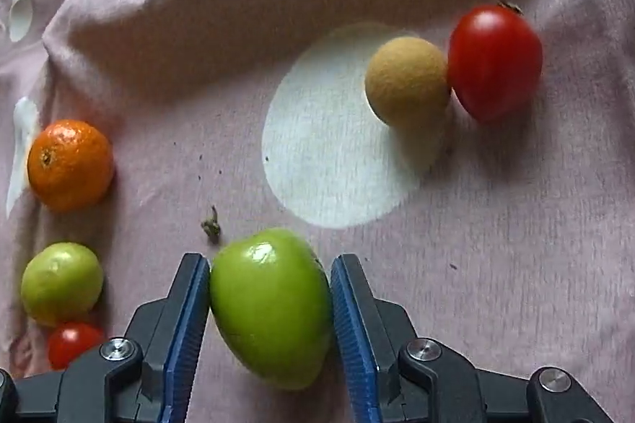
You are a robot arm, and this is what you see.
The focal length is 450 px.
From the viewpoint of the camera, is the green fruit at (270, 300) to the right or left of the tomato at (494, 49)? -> Left.
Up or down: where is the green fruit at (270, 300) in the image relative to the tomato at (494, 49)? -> Down.
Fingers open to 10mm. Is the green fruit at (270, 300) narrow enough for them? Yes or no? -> No.
